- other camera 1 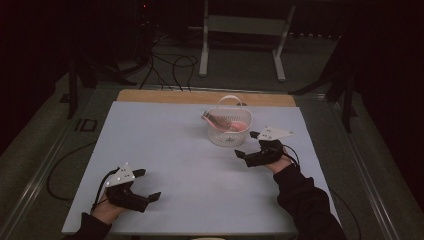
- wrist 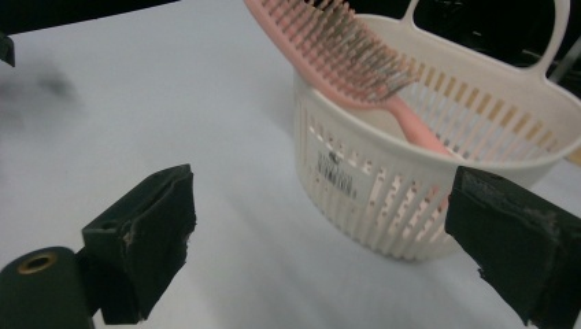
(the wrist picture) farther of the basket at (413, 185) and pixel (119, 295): The basket at (413, 185).
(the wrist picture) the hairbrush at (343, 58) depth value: 168 millimetres.
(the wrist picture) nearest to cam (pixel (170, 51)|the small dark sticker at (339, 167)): The small dark sticker at (339, 167).
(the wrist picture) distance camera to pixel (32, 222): 211 millimetres.
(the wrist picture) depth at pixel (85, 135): 274 millimetres.
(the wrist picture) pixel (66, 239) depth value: 203 millimetres.
